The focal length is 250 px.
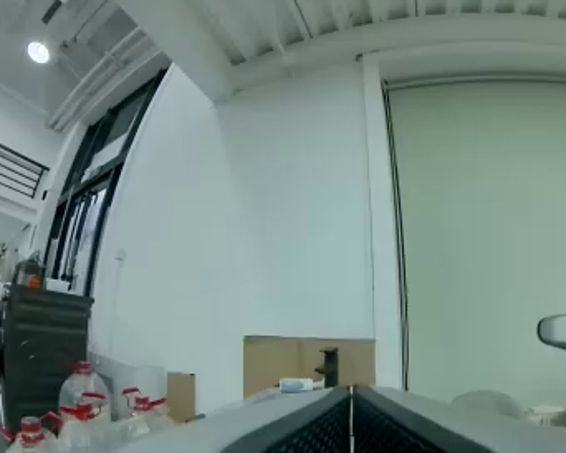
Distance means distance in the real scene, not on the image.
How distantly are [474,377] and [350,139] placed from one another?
4.390 ft

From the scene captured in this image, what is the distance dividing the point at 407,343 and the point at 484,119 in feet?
4.499

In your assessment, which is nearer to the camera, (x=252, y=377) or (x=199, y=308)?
(x=252, y=377)

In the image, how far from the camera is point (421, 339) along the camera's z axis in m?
0.929

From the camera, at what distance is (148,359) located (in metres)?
1.461

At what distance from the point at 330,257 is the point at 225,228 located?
0.659 metres

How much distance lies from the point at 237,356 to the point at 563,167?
201.9cm

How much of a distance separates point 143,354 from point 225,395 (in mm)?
748

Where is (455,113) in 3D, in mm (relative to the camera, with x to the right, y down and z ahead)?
(991, -740, 1240)

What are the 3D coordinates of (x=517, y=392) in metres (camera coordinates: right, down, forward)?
(0.980, 0.717, 0.616)

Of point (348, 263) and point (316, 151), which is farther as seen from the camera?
point (316, 151)

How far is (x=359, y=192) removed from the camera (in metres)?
1.138

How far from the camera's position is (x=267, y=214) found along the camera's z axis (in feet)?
4.444

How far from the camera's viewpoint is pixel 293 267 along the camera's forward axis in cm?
116.2

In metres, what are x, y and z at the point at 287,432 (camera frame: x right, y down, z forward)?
(-0.003, 0.064, 0.065)

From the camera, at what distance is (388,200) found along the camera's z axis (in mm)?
1021

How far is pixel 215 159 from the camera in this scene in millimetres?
1757

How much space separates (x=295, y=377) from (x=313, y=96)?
5.223 ft

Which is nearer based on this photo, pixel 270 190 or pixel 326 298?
pixel 326 298

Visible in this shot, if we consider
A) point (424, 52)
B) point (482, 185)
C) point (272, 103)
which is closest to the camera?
point (482, 185)

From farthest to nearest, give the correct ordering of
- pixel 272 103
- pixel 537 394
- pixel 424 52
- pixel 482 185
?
pixel 272 103
pixel 424 52
pixel 482 185
pixel 537 394

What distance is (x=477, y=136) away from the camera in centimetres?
112.8

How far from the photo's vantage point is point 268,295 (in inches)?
46.18
